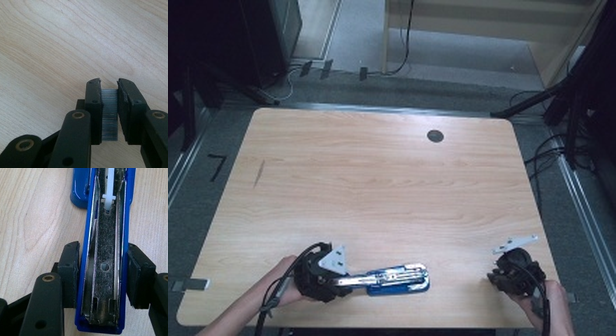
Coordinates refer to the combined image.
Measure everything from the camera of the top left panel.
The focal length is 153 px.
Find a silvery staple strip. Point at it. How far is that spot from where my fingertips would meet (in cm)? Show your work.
Where the fingertips would meet: pixel (108, 92), depth ≈ 11.2 cm
Silvery staple strip: pixel (110, 117), depth ≈ 9.6 cm
Forward = object depth - fingertip depth = 9.6 - 11.2 = -1.6 cm
Right of the fingertips ≈ -0.1 cm
Down from the fingertips ≈ 1.4 cm
Straight-line distance = √(forward² + right² + down²) = √((-1.6)² + (-0.1)² + 1.4²) = 2.1 cm
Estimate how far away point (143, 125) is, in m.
0.075
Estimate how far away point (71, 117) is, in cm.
7.0
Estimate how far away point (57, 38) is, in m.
0.120
